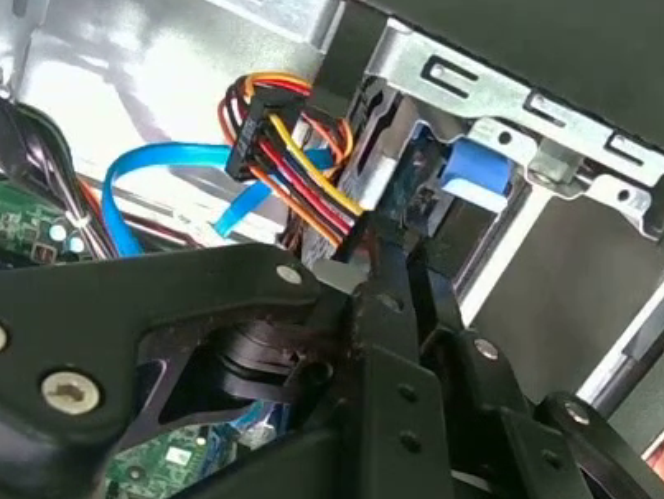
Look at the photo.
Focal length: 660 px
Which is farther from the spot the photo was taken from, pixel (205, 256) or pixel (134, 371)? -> pixel (205, 256)
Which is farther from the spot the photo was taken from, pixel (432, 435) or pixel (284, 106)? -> pixel (284, 106)
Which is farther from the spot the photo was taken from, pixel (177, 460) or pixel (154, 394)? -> pixel (177, 460)
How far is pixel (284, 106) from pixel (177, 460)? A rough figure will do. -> 28 centimetres
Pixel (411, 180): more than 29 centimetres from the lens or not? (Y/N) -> N
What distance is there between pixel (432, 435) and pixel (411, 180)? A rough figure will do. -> 10 centimetres
